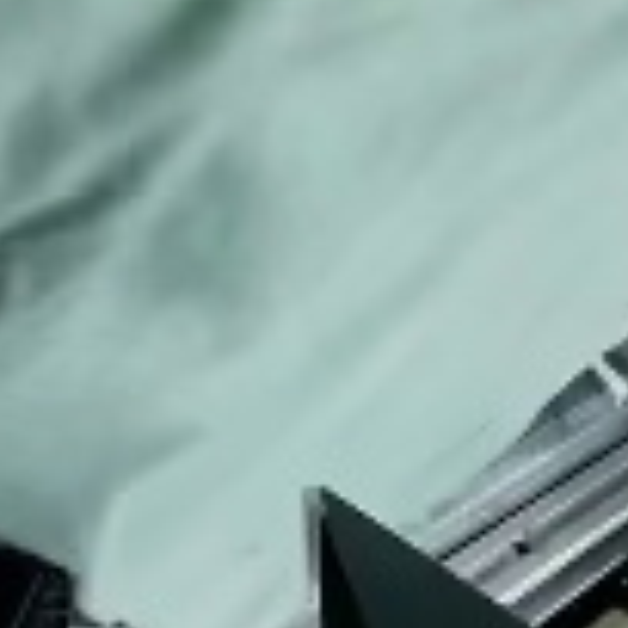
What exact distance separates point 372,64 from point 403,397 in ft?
0.35

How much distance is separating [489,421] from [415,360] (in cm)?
7.3

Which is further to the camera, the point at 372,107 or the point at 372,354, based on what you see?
the point at 372,354

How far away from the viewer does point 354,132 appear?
14.7cm

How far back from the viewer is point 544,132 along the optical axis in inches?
7.33

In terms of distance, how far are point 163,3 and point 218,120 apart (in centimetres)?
2.0

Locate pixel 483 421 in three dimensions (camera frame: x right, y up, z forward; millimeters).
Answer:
(33, -21, 292)

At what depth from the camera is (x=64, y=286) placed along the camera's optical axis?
0.13 meters

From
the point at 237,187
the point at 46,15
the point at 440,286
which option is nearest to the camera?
the point at 46,15

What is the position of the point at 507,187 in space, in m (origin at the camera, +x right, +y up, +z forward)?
(0.025, 0.016, 0.193)

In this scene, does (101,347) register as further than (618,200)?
No

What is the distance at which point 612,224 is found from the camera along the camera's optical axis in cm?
24.4

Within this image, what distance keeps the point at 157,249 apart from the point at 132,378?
2.3cm

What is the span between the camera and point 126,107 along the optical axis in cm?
11.3

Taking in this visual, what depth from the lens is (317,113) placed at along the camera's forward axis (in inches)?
5.41

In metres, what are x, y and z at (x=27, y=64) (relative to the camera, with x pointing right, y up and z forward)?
(-0.019, 0.017, 0.099)

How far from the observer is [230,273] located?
0.15m

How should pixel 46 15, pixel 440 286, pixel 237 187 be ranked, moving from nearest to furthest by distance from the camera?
pixel 46 15
pixel 237 187
pixel 440 286

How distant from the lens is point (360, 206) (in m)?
0.16

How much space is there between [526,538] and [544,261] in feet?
0.83

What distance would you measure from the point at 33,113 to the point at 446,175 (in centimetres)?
7.9

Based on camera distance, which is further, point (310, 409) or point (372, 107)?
point (310, 409)

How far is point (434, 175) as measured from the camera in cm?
17.2
